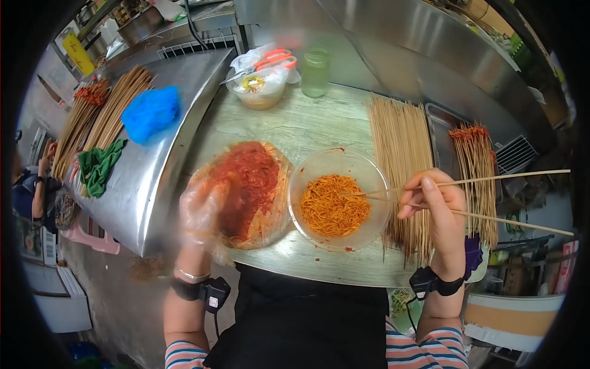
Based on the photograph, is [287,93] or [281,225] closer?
[281,225]

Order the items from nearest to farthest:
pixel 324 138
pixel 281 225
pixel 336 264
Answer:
pixel 281 225 → pixel 336 264 → pixel 324 138

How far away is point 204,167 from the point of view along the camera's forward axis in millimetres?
357

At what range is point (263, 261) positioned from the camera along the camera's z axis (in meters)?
0.370

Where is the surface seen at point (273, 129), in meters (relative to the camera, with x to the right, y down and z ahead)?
(-0.064, -0.145, 0.463)

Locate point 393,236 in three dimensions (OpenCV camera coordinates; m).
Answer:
(0.214, 0.113, 0.378)

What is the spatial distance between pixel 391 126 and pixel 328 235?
1.139 ft

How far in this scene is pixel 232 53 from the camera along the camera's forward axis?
429 millimetres

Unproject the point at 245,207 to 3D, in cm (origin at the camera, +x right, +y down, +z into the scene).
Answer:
(-10.0, 3.9, 34.5)

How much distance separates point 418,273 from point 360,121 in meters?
0.400

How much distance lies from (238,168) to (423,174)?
315 millimetres

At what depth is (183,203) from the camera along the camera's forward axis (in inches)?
9.15

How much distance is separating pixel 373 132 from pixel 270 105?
284 millimetres

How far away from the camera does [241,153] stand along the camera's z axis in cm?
36.1

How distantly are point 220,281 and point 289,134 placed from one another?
1.194 feet

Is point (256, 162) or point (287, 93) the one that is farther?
point (287, 93)

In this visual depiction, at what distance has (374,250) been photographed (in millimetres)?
375

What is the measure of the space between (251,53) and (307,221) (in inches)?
17.77

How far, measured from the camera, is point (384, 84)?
475 millimetres

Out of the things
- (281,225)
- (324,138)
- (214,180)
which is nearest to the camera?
(214,180)

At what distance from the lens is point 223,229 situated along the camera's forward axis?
0.345 meters

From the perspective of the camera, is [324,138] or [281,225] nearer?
[281,225]

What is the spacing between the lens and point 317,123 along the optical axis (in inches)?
18.48
